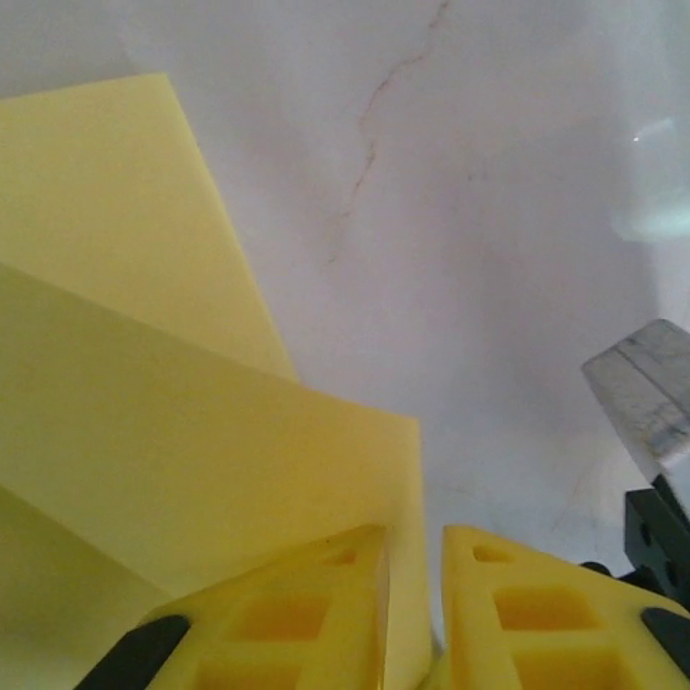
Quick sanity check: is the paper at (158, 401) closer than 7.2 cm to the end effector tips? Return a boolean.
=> true
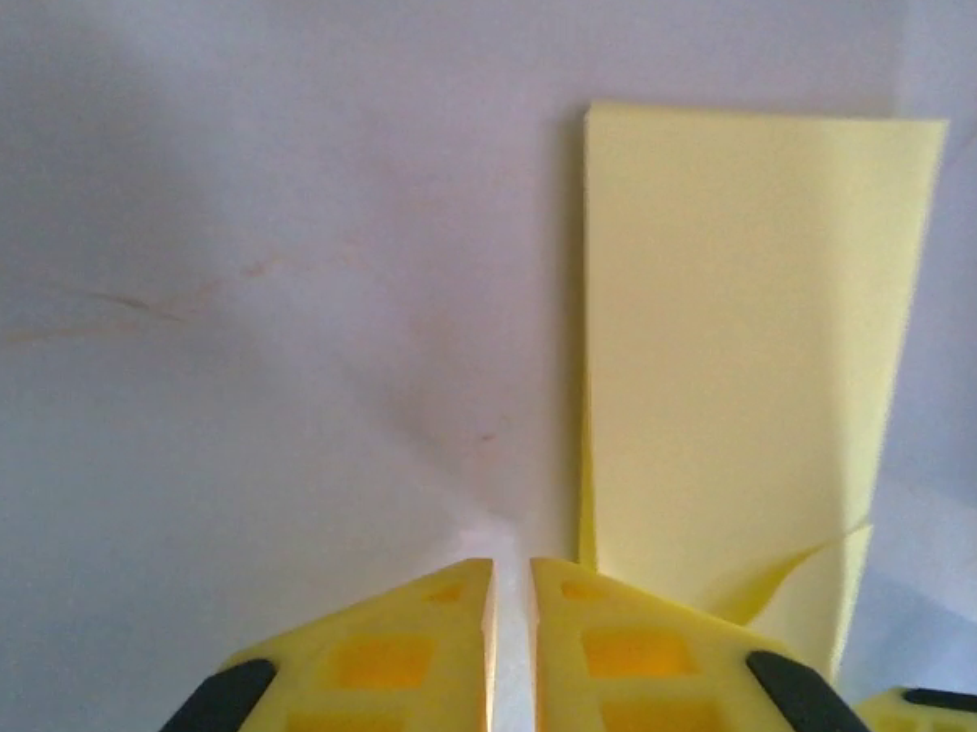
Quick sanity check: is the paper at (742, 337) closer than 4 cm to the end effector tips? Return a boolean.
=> false
